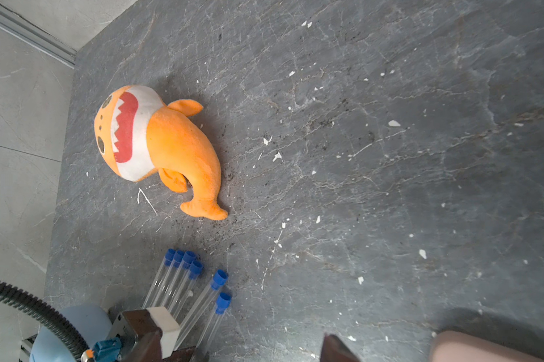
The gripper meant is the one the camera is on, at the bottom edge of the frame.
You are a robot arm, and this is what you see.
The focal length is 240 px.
How far is the orange shark plush from the tool's pointing line, up or down, in the wrist camera image?
Options: 2.4 cm down | 2.4 cm up
Answer:
2.4 cm up
Teleop check — nudging the hand 50 cm forward, would it still be short of the test tube located at (165, 266)?
Options: No | Yes
Answer:
No
Forward gap along the gripper's pointing direction between gripper tips and the orange shark plush?
Options: 38.3 cm | 23.1 cm
Answer:
23.1 cm
Tell me if the blue stopper located at (225, 298) is further right than the fingers.
Options: No | Yes
Answer:
No
Side of the orange shark plush with respect to the end effector: left or right?
Options: right | left
Answer:
left
